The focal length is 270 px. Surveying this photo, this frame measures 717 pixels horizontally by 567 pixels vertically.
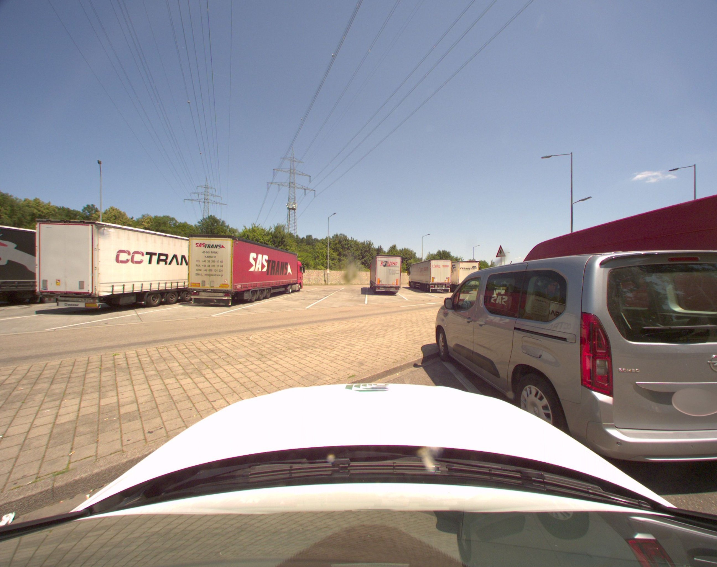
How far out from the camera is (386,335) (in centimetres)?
703

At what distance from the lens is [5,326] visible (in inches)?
366

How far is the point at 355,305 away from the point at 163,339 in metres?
11.8

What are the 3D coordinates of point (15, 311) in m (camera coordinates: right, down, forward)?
(-15.97, 1.35, 12.31)

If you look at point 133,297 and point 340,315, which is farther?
point 133,297

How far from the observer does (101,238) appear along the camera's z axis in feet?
38.1

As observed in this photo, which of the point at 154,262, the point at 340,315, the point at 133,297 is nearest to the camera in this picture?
the point at 340,315

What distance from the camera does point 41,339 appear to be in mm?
7233

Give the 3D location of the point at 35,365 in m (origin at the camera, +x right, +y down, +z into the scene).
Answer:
(-5.30, 1.34, 4.33)

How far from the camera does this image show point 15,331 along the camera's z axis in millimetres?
8675

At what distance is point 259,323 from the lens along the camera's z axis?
9824mm

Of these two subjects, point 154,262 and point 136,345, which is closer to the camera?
point 136,345

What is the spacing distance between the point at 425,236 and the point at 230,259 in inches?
2341

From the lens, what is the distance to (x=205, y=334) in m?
7.71

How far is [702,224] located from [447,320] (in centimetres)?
334

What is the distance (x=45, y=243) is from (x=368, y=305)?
607 inches

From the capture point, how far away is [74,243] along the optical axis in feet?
37.4

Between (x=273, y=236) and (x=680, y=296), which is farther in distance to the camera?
(x=273, y=236)

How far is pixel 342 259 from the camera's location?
54754mm

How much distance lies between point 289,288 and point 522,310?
25.1 metres

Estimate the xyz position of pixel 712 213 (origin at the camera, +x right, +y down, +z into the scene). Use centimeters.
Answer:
(404, -78, 311)

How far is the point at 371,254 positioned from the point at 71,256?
51978mm

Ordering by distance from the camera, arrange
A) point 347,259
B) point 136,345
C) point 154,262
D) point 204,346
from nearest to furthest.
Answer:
1. point 204,346
2. point 136,345
3. point 154,262
4. point 347,259
